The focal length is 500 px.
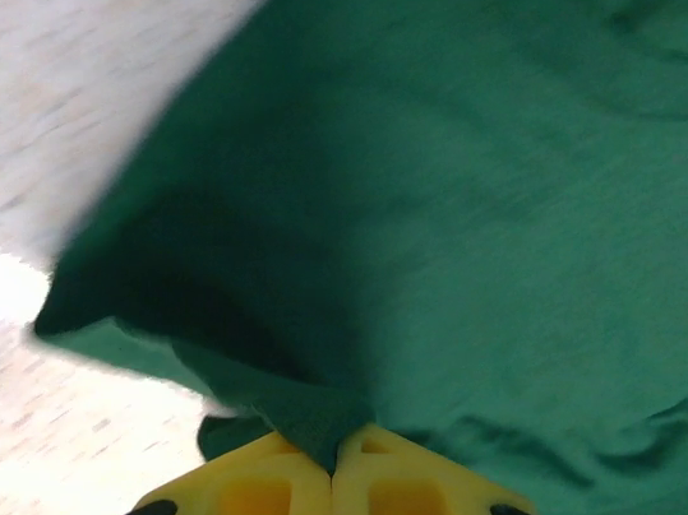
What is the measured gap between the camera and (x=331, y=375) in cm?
22.2

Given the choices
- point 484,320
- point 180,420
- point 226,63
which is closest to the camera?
point 226,63

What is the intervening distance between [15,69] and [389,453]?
0.457ft

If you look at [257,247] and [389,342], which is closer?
[257,247]

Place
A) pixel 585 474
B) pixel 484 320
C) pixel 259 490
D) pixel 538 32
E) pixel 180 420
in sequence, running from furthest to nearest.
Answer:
pixel 585 474 → pixel 484 320 → pixel 180 420 → pixel 538 32 → pixel 259 490

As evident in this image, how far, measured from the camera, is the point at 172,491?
6.5cm

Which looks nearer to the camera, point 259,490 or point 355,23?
point 259,490

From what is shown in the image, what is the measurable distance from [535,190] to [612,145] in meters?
0.038

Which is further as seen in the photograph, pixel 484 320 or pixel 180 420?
pixel 484 320

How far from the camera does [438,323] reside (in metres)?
0.232

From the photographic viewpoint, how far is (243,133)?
0.544 feet

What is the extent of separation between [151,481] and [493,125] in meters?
0.212

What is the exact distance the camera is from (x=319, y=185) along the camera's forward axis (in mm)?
185

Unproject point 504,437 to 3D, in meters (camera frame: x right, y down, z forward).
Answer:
(0.091, 0.102, 0.282)

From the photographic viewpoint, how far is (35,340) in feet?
0.549

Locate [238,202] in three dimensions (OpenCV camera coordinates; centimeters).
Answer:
(-3.8, -2.0, 17.7)

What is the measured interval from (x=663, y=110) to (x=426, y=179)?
0.108m

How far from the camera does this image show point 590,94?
0.661 feet

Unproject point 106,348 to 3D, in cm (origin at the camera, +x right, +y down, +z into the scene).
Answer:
(-7.8, 3.0, 15.9)

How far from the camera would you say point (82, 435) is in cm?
19.4

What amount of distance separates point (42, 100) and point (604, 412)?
322mm

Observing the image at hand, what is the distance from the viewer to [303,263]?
197mm

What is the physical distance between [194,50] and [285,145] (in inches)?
1.68
